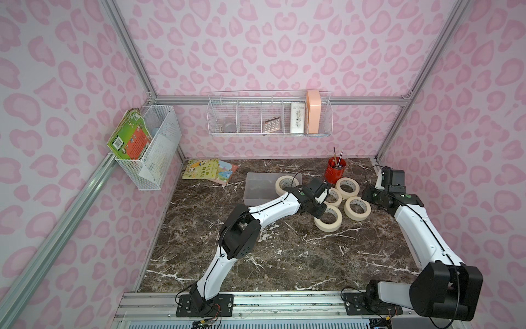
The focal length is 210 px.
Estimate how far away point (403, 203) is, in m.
0.56
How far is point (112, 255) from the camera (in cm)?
73.8
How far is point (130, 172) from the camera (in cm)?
74.1
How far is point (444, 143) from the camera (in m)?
0.82
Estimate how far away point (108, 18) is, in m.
0.71
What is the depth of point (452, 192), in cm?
78.8
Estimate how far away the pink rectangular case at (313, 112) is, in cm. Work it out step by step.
Opposite edges: (313, 90), (313, 133)
Real span ~ 18.1 cm
Span in pixels = 133 - 90 = 43 px
Depth = focal length * real span / span in pixels = 210 * 18.1 / 43 = 88.4 cm
